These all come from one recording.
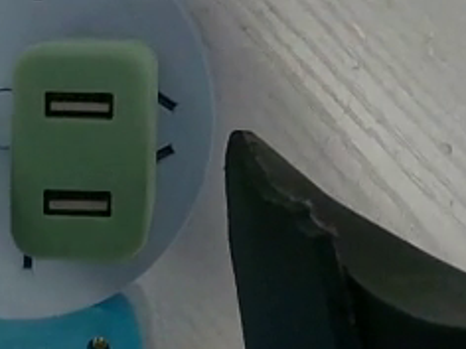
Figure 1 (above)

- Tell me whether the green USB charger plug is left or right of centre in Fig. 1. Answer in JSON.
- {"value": "left"}
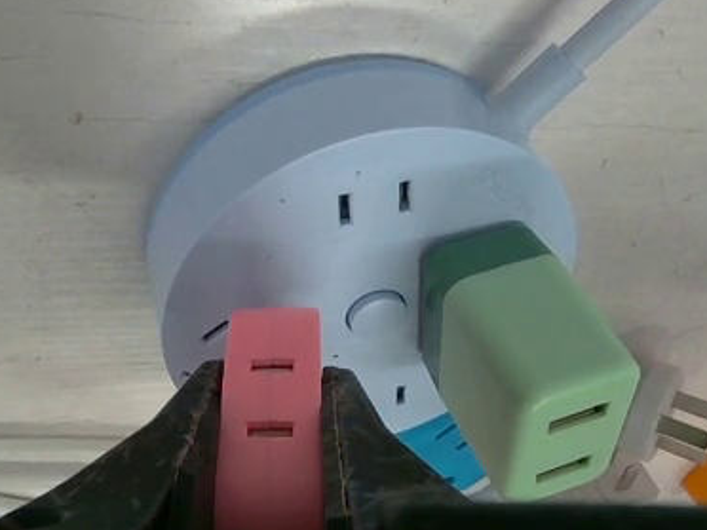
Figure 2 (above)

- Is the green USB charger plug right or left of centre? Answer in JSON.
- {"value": "right"}
